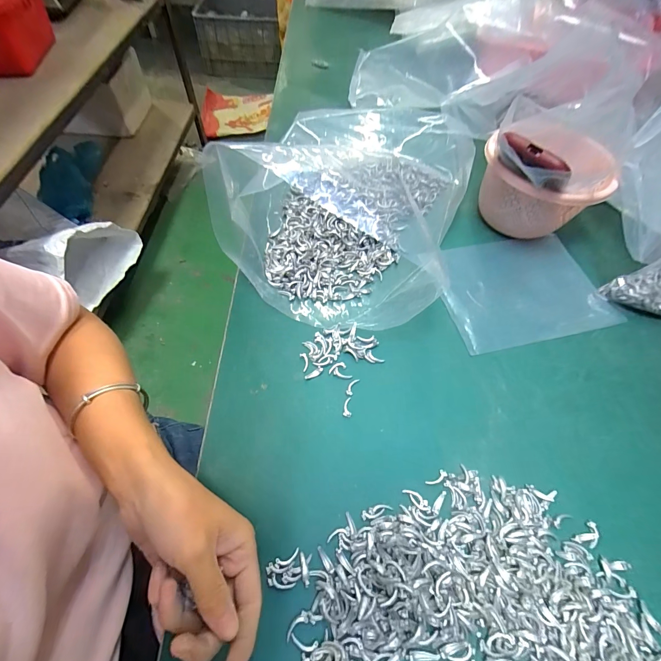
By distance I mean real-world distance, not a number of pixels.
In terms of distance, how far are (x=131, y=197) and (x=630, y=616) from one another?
1528mm

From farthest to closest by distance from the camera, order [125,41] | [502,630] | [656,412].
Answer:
[125,41], [656,412], [502,630]

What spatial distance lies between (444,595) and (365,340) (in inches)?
8.71

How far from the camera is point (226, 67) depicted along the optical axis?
210.2 cm

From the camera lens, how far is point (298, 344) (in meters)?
0.348

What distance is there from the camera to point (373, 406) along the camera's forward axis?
1.049 ft

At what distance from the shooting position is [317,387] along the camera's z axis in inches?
12.83

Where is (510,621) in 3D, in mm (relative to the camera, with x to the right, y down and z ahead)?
(128, 209, 236)

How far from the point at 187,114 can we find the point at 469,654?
6.726 ft

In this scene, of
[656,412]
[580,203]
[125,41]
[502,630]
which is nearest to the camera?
[502,630]

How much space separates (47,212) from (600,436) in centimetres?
147.2

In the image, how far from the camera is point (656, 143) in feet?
1.261

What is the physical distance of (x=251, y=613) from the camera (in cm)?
19.8

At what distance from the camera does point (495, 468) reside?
0.984 feet

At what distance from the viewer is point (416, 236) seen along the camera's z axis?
0.451 meters

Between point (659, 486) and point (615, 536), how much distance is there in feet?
0.240

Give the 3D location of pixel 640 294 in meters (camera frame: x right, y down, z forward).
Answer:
(0.356, -0.040, 0.400)

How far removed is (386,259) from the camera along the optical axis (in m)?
0.421

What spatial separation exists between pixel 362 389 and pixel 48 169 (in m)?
1.260

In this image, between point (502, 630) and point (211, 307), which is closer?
point (502, 630)

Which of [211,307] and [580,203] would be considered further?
[211,307]

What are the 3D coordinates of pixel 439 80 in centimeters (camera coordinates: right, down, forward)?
(19.8, -45.6, 63.2)
